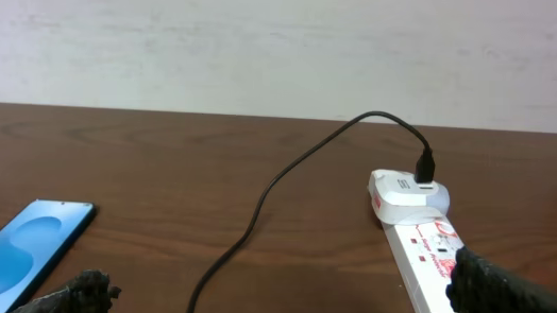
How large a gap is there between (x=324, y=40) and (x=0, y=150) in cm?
49.5

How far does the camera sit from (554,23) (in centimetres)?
53.2

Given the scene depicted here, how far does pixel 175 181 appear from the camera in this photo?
41.7 centimetres

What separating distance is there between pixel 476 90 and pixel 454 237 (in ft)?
1.18

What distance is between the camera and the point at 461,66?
56.5cm

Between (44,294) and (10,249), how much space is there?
2.53 inches

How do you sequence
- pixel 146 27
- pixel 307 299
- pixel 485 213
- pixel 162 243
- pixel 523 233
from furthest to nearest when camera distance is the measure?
pixel 146 27 > pixel 485 213 > pixel 523 233 > pixel 162 243 > pixel 307 299

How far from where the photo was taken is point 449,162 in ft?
1.65

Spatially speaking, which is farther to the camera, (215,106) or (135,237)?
(215,106)

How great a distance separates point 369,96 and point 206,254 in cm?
40.1

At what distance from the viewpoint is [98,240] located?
0.33m

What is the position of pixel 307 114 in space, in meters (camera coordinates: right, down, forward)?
(0.051, -0.074, 0.612)

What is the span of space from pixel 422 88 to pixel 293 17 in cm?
24.3

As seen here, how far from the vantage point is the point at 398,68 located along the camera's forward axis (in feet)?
1.87

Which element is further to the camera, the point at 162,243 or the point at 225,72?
the point at 225,72

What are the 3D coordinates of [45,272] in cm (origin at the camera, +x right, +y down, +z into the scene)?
(-19.9, 9.9, 28.2)

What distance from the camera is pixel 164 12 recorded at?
54.1 centimetres

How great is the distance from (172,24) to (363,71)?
0.32 meters

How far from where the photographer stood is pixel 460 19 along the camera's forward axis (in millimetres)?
533

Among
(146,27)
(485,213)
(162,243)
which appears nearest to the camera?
(162,243)

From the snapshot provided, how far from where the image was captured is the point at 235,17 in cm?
54.1

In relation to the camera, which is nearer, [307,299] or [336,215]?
[307,299]

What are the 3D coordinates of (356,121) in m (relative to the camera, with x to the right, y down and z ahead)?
(0.133, -0.060, 0.599)
